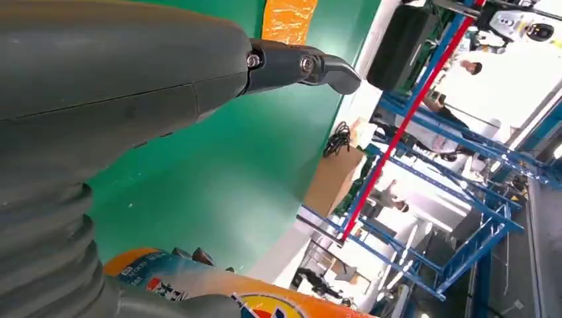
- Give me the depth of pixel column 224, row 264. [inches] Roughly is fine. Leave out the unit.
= 30
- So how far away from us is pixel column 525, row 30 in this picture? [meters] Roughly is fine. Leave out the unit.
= 2.98
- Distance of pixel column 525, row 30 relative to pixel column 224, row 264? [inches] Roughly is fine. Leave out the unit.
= 152
